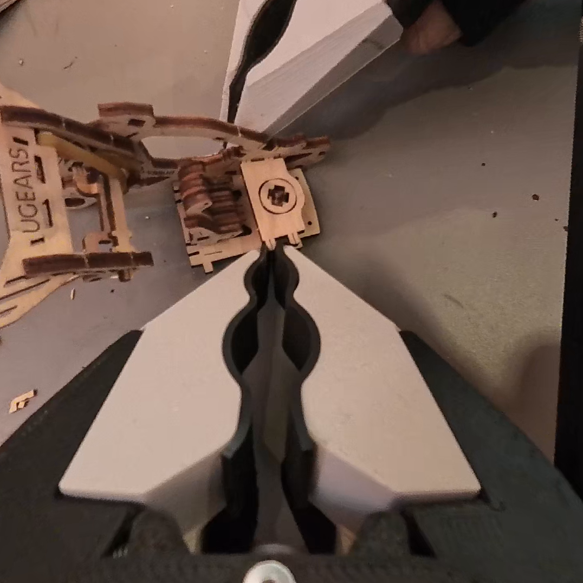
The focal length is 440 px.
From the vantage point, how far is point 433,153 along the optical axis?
0.572ft

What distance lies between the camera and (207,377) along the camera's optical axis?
0.269 ft

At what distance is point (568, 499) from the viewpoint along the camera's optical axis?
0.211 ft

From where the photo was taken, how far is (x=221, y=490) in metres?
0.072

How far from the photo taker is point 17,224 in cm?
8.9

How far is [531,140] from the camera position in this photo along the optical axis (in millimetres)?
180

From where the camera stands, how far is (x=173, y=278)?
0.498 feet

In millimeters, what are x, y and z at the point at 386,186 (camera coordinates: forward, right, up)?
(169, 36, 41)

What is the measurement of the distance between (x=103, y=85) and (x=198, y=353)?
0.437 feet

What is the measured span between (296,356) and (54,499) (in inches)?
2.35

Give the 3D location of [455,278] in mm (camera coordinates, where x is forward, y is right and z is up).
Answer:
(163, 59, 5)

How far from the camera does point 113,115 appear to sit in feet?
0.349

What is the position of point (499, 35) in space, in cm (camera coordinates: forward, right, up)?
(19.0, 8.8, 11.0)

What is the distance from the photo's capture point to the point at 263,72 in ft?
0.419
